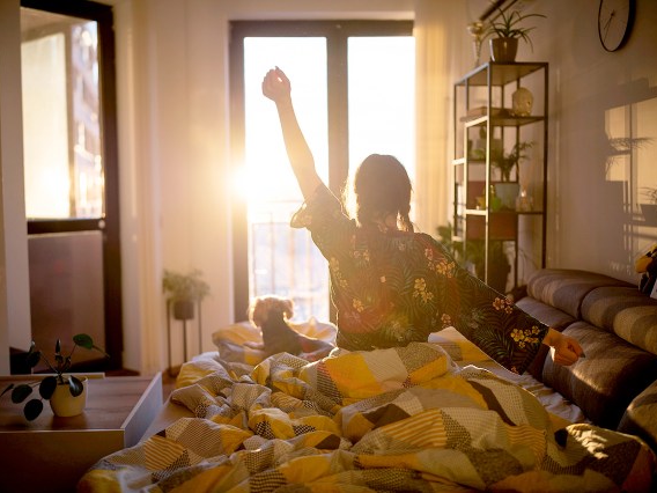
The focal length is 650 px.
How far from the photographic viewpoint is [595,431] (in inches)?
56.6

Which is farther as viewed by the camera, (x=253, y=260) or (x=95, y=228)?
(x=253, y=260)

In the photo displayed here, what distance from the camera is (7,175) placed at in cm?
332

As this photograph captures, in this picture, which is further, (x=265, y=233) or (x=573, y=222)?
(x=265, y=233)

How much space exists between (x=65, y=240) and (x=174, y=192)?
0.78 meters

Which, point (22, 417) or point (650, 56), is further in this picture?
point (650, 56)

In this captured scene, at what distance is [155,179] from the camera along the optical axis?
4.22m

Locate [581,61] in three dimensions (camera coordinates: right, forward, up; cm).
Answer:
(114, 297, 83)

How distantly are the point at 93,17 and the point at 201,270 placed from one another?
177 centimetres

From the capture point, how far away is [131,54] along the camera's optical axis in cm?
408

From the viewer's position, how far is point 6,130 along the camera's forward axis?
331 cm

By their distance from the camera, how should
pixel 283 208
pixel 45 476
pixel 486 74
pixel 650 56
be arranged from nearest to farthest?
pixel 45 476 < pixel 650 56 < pixel 486 74 < pixel 283 208

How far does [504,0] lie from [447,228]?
54.3 inches

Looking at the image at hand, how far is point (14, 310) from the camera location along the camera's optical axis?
330 centimetres

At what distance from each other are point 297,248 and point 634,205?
339 centimetres

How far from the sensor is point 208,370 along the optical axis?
2.26 metres

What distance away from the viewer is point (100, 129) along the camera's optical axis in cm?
419

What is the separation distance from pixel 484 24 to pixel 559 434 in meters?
3.09

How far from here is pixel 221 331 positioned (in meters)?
2.87

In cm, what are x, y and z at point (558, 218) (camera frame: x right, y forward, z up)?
(115, 328, 14)

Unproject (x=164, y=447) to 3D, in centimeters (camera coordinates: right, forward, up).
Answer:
(-39, 152, -47)

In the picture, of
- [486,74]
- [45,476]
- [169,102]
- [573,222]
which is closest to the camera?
[45,476]

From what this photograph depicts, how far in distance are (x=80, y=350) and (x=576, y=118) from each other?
3197mm
